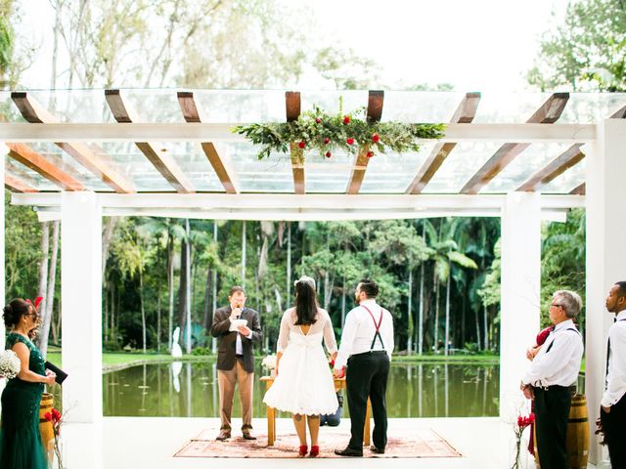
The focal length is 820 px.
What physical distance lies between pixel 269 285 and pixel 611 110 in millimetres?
16806

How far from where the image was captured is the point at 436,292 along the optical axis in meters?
23.2

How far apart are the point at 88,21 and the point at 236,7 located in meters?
4.69

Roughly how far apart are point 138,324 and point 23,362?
18.3 metres

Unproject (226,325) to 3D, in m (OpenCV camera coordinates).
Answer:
(-0.79, 0.83, 7.45)

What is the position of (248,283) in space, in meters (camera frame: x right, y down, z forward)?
(-1.77, 1.37, 22.67)

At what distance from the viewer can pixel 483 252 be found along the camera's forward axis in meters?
22.9

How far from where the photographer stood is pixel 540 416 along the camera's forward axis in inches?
228

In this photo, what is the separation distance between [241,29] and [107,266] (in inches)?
287

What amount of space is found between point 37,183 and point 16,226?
899 cm

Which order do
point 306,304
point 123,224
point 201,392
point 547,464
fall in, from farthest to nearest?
1. point 123,224
2. point 201,392
3. point 306,304
4. point 547,464

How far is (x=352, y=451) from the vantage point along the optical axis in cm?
685

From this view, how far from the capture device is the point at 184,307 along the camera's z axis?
22.9m

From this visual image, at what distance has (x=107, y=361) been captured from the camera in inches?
832

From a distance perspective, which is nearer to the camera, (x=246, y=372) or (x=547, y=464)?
(x=547, y=464)

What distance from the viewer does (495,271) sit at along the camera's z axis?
21812 mm

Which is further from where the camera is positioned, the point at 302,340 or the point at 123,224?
the point at 123,224

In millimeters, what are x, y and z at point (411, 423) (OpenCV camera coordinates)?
(1065, 2050, 8883)

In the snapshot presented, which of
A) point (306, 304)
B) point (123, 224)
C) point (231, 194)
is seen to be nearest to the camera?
point (306, 304)

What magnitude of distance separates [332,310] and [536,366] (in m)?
17.4

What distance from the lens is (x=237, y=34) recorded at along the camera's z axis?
2138cm

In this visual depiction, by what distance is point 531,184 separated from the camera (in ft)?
28.2

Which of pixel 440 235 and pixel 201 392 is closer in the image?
pixel 201 392
